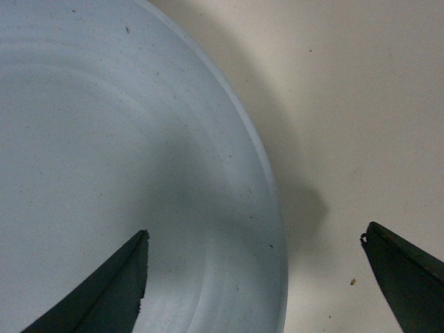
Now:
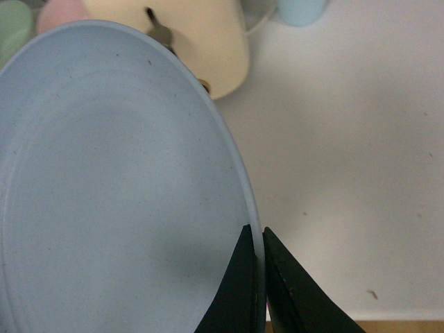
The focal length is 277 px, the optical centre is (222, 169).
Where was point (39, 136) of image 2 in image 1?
out of view
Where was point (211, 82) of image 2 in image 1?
out of view
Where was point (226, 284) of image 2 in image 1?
on the gripper
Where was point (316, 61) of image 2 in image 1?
out of view
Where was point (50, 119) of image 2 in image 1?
out of view
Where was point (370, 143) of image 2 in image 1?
out of view
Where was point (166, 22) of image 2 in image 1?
out of view
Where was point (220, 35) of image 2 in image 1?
out of view
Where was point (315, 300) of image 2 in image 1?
on the gripper
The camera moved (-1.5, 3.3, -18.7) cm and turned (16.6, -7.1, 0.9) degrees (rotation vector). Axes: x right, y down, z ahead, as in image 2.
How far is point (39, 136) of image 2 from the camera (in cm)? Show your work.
In image 1: out of view, so can't triangulate
Depth ≈ 17.3 cm
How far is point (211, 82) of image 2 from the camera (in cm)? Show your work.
In image 1: out of view, so can't triangulate
Depth ≈ 29.8 cm
